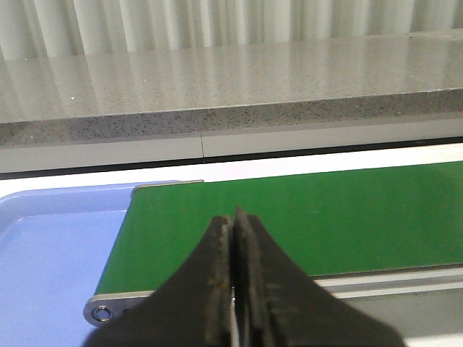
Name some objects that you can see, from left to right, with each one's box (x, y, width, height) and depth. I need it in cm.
1. blue plastic tray: [0, 183, 140, 164]; 41.4 cm
2. green metal-edged panel: [95, 162, 368, 132]; 31.2 cm

